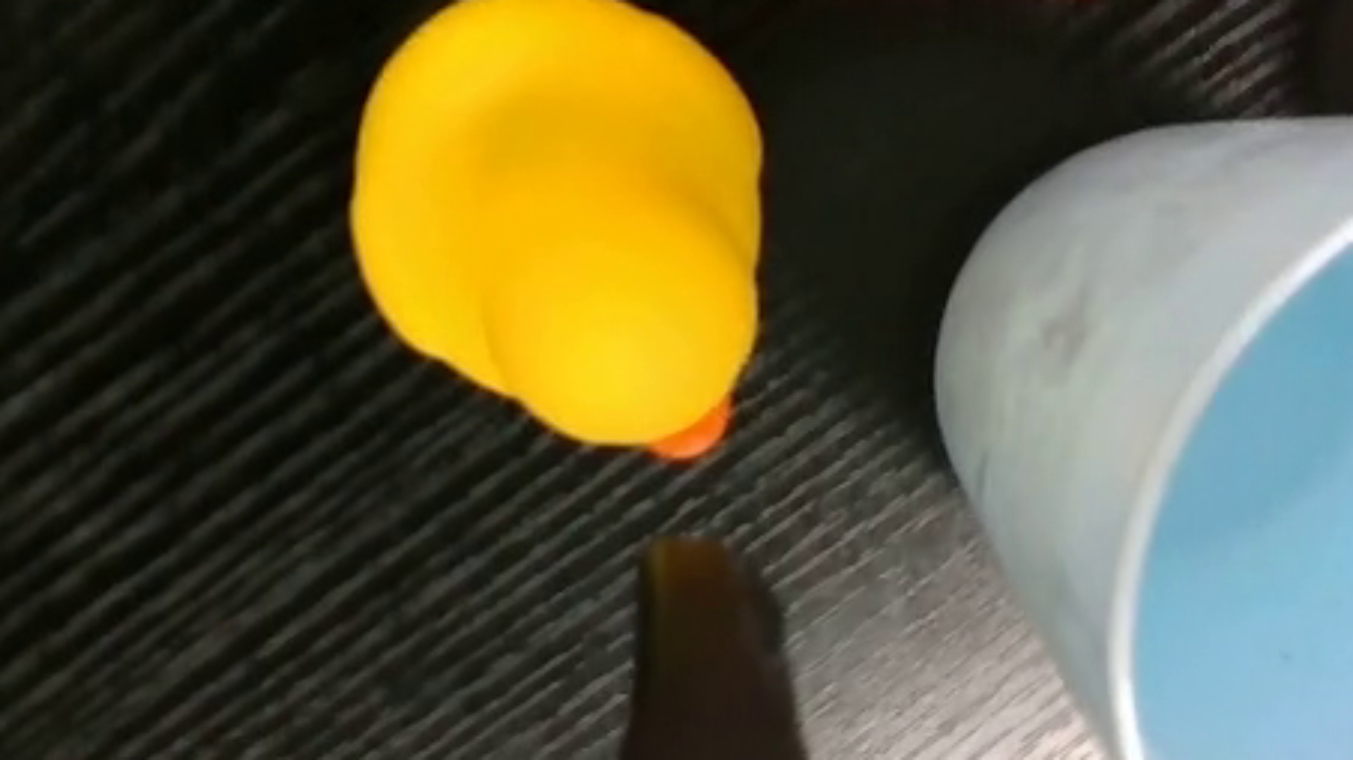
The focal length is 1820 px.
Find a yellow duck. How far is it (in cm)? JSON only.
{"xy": [558, 210], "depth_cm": 18.4}
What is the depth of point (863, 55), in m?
0.23
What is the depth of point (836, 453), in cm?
23.5
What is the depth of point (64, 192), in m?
0.23
